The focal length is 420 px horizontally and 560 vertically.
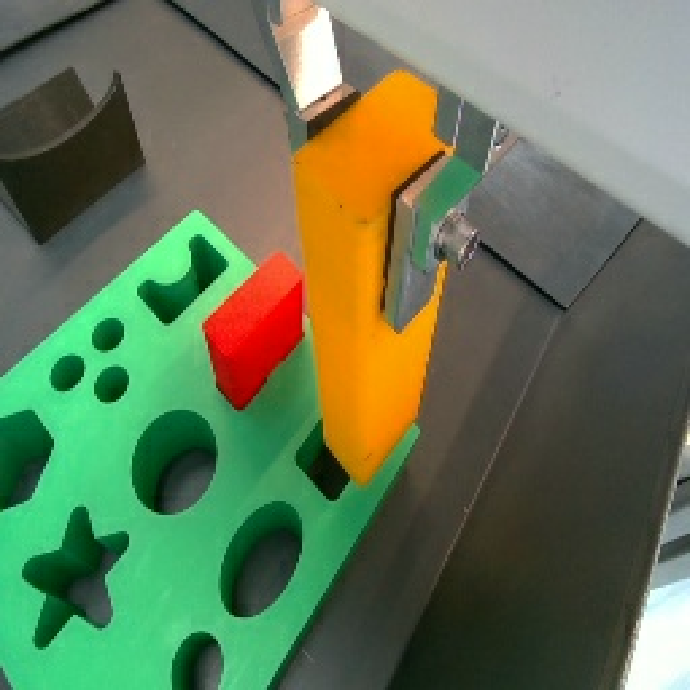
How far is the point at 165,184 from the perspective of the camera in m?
0.433

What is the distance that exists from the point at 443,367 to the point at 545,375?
83 mm

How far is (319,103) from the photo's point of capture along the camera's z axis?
124 mm

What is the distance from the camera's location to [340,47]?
468 millimetres

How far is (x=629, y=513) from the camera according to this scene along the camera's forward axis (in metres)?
0.189

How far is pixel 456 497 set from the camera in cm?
32.1

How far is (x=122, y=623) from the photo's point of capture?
227 mm

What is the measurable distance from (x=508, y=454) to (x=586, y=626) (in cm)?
15.4

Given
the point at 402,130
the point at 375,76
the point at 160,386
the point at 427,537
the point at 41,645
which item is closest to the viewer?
the point at 402,130

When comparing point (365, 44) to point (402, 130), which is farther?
point (365, 44)

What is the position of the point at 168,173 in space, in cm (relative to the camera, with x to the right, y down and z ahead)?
(-17.6, -13.7, 44.0)

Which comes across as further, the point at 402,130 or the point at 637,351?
the point at 637,351

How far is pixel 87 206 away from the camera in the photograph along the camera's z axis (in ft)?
1.353

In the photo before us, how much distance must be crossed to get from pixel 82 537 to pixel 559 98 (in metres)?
0.299

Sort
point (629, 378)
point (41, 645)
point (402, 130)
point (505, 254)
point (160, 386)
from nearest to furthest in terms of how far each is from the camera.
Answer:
1. point (402, 130)
2. point (41, 645)
3. point (629, 378)
4. point (160, 386)
5. point (505, 254)

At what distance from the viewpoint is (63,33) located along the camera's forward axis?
526 mm

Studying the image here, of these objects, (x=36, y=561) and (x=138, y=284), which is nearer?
(x=36, y=561)

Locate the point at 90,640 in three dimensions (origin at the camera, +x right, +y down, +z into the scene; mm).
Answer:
(-132, 117, 223)

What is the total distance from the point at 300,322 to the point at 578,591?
19.6 cm

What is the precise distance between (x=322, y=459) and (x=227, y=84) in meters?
0.375

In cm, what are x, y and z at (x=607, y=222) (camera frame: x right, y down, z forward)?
(24.7, -8.6, 38.1)

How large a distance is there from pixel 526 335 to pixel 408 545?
18.8cm

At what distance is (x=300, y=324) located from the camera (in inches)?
11.67
